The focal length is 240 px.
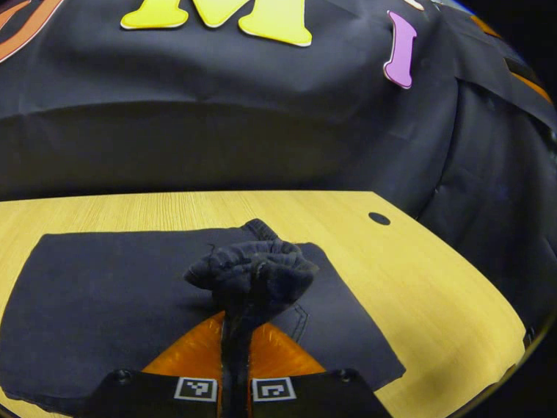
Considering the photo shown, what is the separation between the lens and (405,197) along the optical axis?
717mm

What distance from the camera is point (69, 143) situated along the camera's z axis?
0.848ft

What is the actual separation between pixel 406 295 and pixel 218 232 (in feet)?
0.88

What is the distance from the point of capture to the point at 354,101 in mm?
448

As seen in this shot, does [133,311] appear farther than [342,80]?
No

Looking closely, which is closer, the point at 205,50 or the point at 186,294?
the point at 186,294

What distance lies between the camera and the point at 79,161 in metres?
0.29

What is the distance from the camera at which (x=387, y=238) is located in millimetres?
396

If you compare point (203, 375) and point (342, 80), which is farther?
point (342, 80)

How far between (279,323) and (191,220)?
0.22 meters

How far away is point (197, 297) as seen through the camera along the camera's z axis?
0.18m

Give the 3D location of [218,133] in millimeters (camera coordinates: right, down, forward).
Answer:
(-99, -150, 376)

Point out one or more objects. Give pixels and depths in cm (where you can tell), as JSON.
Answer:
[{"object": "dark fabric", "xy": [251, 275]}, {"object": "pale wooden tabletop", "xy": [434, 297], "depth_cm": 26.9}]

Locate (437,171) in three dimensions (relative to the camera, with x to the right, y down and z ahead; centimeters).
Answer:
(60.4, -16.5, 72.9)

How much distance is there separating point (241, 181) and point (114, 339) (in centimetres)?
38.0

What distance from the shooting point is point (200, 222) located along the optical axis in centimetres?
32.5

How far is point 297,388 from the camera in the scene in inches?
2.41

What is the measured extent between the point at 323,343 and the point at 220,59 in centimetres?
44.9
